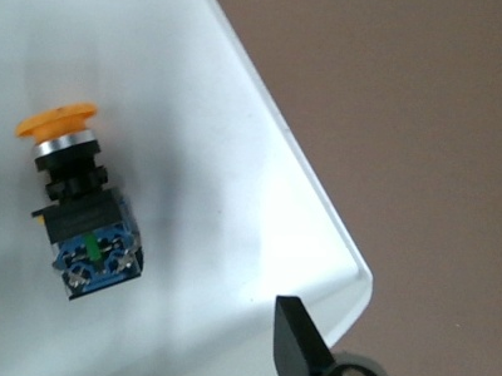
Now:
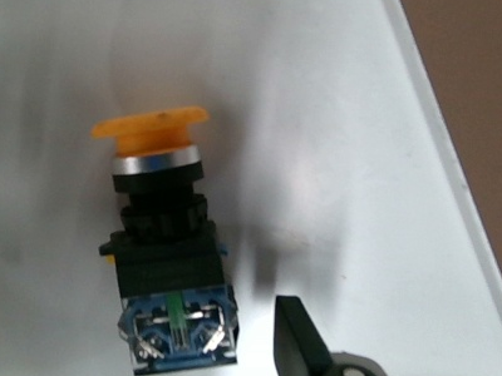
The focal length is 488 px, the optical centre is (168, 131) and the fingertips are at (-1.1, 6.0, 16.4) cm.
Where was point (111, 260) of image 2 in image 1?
[41, 219]
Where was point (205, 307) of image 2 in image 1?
[112, 241]
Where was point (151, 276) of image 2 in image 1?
[70, 224]
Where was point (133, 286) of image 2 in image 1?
[59, 234]
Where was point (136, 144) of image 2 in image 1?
[46, 133]
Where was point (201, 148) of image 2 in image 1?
[96, 131]
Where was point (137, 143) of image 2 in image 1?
[46, 132]
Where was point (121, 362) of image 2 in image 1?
[59, 293]
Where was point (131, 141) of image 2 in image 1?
[41, 131]
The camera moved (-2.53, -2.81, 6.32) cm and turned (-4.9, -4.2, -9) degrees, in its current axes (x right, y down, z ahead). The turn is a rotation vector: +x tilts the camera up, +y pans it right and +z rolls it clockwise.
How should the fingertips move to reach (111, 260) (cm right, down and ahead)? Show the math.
Match in image 1: (41, 219)
Lens distortion: small
Without the rotation = (41, 219) rotated by (4.9, 4.2, 9) degrees = (71, 158)
Shift in y = 158 − 260 = -102 px
Pixels from centre = 158 − 131 = 27 px
Depth = (focal length × move down − pixels from centre × move ahead) / shift = (488 × (-2.81) − 27 × 6.32) / (-102) = (-1371.28 − 170.64) / (-102) = -1541.92 / (-102) = 15.1 cm
Right of the camera = (x − centre x) × depth / focal length = (111 − 168) × 15.1 / 488 = -1.8 cm
Down from the camera = (y − centre y) × depth / focal length = (260 − 131) × 15.1 / 488 = 4.0 cm
Offset = (right, down, depth) − fingertips = (-1.8, 4.0, 15.1) − (-1.1, 6.0, 16.4) = (-0.7, -2.0, -1.3) cm
Between the fingers? no
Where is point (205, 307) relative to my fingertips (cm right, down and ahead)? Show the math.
Match in image 1: (112, 241)
Lens distortion: small
Without the rotation = (112, 241) rotated by (4.9, 4.2, 9) degrees = (136, 190)
Shift in y = 190 − 307 = -117 px
Pixels from centre = 190 − 131 = 59 px
Depth = (focal length × move down − pixels from centre × move ahead) / shift = (488 × (-2.81) − 59 × 6.32) / (-117) = (-1371.28 − 372.88) / (-117) = -1744.16 / (-117) = 14.9 cm
Right of the camera = (x − centre x) × depth / focal length = (205 − 168) × 14.9 / 488 = 1.1 cm
Down from the camera = (y − centre y) × depth / focal length = (307 − 131) × 14.9 / 488 = 5.4 cm
Offset = (right, down, depth) − fingertips = (1.1, 5.4, 14.9) − (-1.1, 6.0, 16.4) = (2.2, -0.6, -1.5) cm
Between the fingers? maybe
